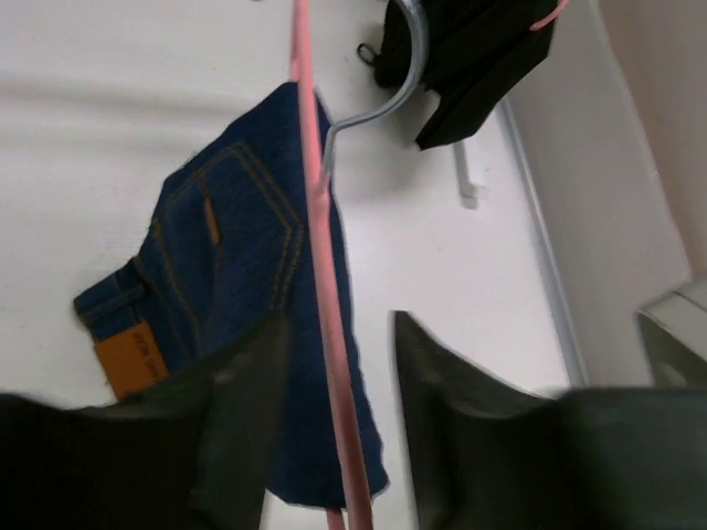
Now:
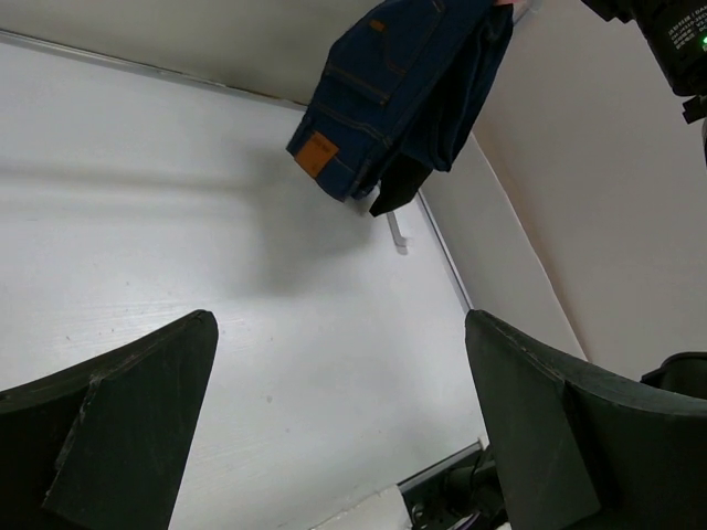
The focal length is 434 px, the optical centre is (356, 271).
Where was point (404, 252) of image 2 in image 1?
[473, 206]
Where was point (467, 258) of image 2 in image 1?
[565, 221]
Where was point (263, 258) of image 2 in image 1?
hidden
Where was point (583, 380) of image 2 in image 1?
on the gripper
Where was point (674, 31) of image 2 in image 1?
moved
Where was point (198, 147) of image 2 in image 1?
[181, 36]
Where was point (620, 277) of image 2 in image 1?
out of view
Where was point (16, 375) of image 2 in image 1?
out of view
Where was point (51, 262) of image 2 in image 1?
out of view
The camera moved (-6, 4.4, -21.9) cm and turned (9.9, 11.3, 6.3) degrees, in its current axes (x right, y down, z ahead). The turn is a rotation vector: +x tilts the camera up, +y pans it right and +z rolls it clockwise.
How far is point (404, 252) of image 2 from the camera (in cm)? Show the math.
Same point in image 1: (473, 206)
Lens distortion: small
Corrected for the turn = (473, 206) rotated by (-9.9, -11.3, -6.3) degrees = (380, 275)
Disparity in x = 380 - 404 = -24 px
Pixels from centre = 380 - 356 = 24 px
Depth = (focal length * move right - pixels from centre * move ahead) / disparity = (434 * (-6) - 24 * (-21.9)) / (-24) = (-2604 - (-525.6)) / (-24) = -2078.4 / (-24) = 86.6 cm
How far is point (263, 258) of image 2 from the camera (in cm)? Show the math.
Same point in image 1: hidden, so can't triangulate
Depth by eye: about 65.3 cm
